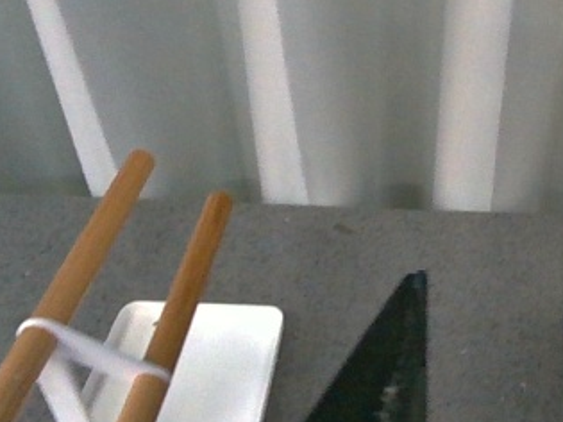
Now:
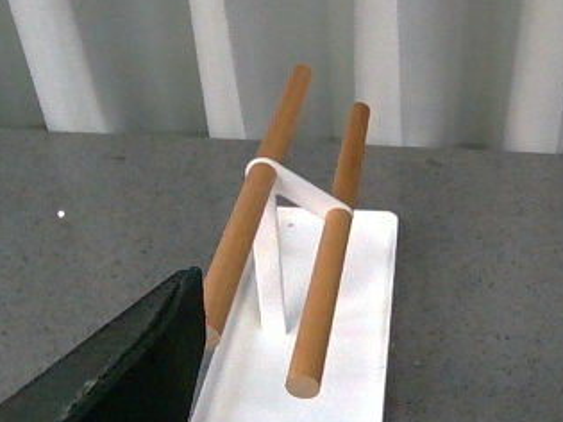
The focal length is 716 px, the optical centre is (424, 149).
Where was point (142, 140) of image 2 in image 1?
[5, 201]
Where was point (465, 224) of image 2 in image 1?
[368, 318]
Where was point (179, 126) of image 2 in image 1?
[65, 173]
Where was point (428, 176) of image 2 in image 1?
[334, 247]
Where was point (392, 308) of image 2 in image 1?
out of view
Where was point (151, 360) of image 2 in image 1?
on the gripper
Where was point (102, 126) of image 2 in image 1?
out of view
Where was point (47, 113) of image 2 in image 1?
out of view
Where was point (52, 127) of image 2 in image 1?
out of view
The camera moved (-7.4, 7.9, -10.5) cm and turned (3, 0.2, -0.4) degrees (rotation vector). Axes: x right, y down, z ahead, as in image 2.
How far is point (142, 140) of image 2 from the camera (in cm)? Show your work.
In image 1: (5, 201)
Lens distortion: small
With the camera's turn undone = (5, 201) rotated by (-3, -0.2, 0.4) degrees = (-1, 236)
Shift in x = -1 - 142 = -143 px
Pixels from centre = -1 - 424 = -425 px
Depth = (focal length * move right - pixels from centre * move ahead) / shift = (716 * (-7.4) - (-425) * (-10.5)) / (-143) = (-5298.4 - 4462.5) / (-143) = -9760.9 / (-143) = 68.3 cm
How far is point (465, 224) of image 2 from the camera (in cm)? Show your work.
In image 1: (368, 318)
Lens distortion: small
With the camera's turn undone = (368, 318) rotated by (-3, -0.2, 0.4) degrees = (363, 358)
Shift in y = 358 - 224 = 134 px
Pixels from centre = 358 - 149 = 209 px
Depth = (focal length * move down - pixels from centre * move ahead) / shift = (716 * 7.9 - 209 * (-10.5)) / 134 = (5656.4 - (-2194.5)) / 134 = 7850.9 / 134 = 58.6 cm
